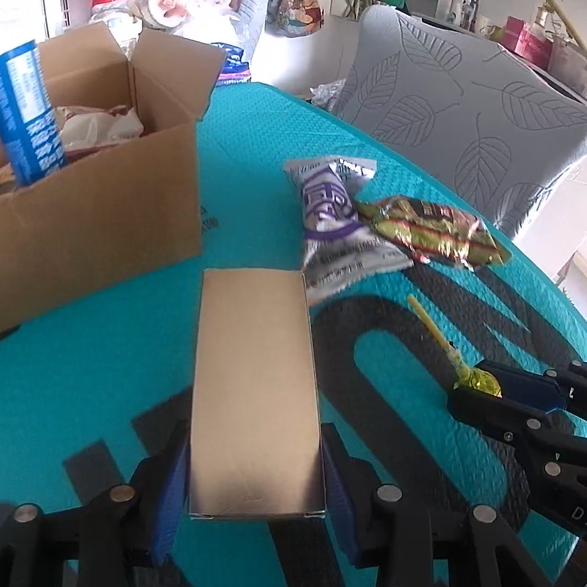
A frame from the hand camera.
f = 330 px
Operator: If arms enter from the left and right edges of the photo and the nearer arm always does the grasp, should the left arm take the blue tube @ [22, 122]?
Robot: yes
Operator: If I poke the open carton @ [36, 247] on its left side, will it slide toward the centre of the photo?
Robot: yes
Operator: Because of the blue tube @ [22, 122], which side of the frame is the safe lane, left or right?
Robot: right
Operator: To make the centring error on the open carton @ [36, 247] worse, should the camera be rotated left or right?
Robot: right
